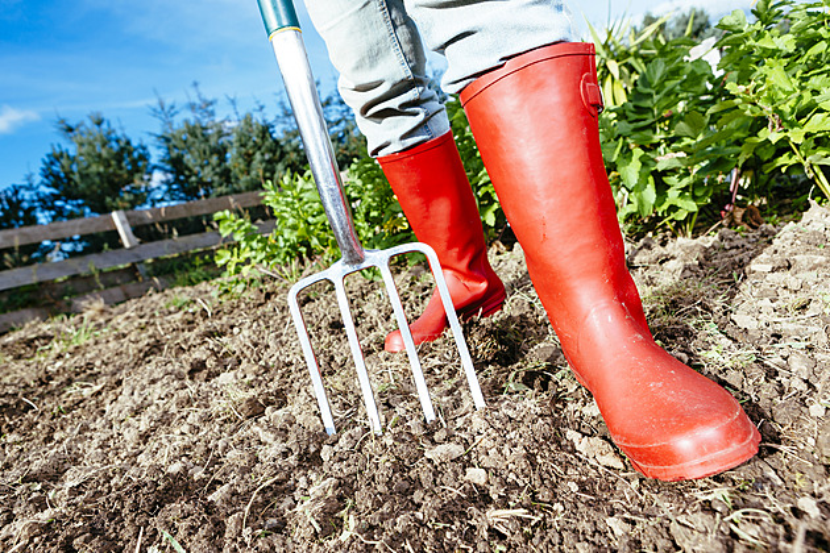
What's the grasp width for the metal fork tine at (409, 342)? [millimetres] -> 12 millimetres
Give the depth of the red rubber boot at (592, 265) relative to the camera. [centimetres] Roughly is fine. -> 49 centimetres
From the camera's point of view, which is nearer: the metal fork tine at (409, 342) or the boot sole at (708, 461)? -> The boot sole
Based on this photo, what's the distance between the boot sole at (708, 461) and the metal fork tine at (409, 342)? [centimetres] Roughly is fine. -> 31 centimetres
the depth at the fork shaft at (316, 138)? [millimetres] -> 601 millimetres
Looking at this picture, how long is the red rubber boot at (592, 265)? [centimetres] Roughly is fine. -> 41 centimetres
